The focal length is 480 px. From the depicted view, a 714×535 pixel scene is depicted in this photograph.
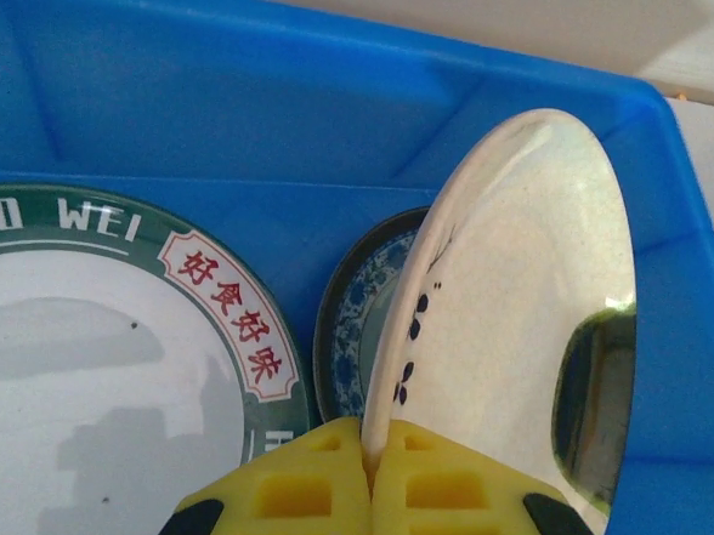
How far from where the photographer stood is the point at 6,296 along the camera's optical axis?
6.52 inches

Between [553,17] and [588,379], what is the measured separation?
0.254 meters

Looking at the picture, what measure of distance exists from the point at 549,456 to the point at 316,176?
0.154m

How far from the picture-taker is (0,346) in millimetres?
162

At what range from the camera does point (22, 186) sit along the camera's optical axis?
0.169 metres

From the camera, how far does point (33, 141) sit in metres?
0.171

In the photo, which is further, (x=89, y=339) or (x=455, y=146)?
(x=455, y=146)

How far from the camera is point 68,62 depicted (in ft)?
0.460

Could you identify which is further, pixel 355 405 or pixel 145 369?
pixel 355 405

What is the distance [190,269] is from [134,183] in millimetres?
47

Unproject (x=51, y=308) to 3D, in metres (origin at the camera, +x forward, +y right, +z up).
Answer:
(0.171, -0.109, -0.015)

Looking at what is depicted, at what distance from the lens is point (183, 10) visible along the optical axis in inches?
5.19

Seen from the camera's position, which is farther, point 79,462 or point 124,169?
point 124,169

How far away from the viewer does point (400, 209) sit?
252mm

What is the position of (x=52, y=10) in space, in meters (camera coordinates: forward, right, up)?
(0.124, -0.079, 0.067)

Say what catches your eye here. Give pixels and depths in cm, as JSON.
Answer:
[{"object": "lettered plate", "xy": [100, 380], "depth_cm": 17.2}, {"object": "teal patterned plate", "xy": [344, 330], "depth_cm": 20.5}]

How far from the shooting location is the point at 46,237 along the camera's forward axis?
0.568ft

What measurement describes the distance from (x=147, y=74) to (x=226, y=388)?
115 mm
